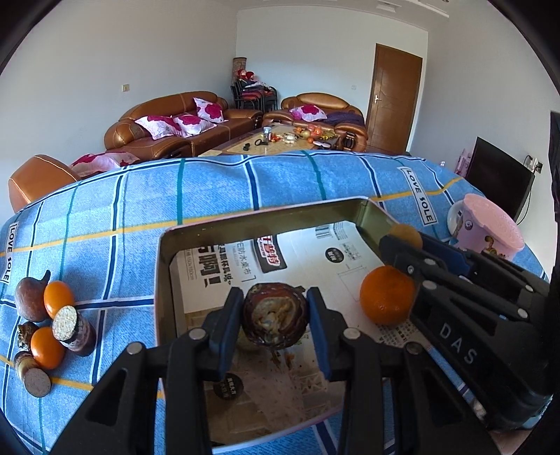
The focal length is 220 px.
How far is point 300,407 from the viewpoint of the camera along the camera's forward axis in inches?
3.95

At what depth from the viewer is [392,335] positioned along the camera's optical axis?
13.6 cm

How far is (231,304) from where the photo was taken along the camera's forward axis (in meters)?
0.099

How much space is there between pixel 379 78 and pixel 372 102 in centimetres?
51.9

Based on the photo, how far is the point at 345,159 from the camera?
25.6 cm

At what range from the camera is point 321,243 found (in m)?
0.209

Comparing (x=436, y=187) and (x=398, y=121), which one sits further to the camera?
(x=398, y=121)

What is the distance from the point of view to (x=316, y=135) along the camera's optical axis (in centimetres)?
164.2

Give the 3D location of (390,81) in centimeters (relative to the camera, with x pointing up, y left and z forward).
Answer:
(281.2, -207.8, 261.3)

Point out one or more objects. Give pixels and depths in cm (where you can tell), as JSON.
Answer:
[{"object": "dark mangosteen", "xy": [275, 315], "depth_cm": 9.7}, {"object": "tray", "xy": [165, 280]}]

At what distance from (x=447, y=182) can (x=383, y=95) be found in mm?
3956

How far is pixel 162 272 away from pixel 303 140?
1.708 meters

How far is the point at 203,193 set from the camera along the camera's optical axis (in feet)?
0.679

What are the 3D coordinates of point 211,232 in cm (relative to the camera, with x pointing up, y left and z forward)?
(0.6, 5.1, 17.2)

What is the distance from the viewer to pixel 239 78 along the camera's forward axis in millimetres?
2915

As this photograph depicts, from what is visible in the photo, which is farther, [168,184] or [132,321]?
[168,184]

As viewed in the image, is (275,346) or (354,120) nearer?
(275,346)

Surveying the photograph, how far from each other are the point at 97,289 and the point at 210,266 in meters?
0.120
